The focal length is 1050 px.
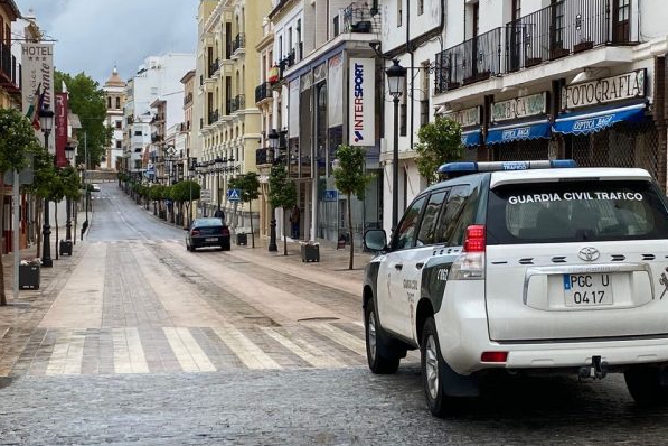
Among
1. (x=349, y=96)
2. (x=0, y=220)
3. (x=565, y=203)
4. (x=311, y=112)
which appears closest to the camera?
(x=565, y=203)

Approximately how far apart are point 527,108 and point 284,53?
33757mm

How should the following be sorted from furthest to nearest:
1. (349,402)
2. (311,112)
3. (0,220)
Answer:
(311,112) > (0,220) > (349,402)

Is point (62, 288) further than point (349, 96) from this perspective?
No

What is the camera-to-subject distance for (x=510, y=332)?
23.1 ft

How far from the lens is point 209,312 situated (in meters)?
18.2

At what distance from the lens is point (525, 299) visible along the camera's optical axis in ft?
23.1

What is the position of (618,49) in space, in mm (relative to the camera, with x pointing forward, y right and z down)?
(18691, 5095, -3099)

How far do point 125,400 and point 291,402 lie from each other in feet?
4.84

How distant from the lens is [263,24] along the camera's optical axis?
71.3 m

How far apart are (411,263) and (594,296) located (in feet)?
6.33

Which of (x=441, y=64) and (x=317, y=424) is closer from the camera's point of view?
(x=317, y=424)

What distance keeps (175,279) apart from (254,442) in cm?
2083

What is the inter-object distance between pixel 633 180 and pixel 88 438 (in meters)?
4.25

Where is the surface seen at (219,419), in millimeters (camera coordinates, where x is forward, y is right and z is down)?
(8024, -870, 1497)

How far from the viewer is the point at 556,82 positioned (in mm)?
22185

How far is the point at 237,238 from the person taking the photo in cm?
5424

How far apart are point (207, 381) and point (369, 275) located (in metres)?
1.87

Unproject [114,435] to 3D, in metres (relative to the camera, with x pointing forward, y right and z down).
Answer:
(7.55, -1.57, 1.52)

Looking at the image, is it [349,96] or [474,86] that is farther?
[349,96]

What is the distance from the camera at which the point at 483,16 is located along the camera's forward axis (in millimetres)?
26834

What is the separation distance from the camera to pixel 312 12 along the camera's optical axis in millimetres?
48102

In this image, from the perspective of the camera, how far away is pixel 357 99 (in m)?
38.0
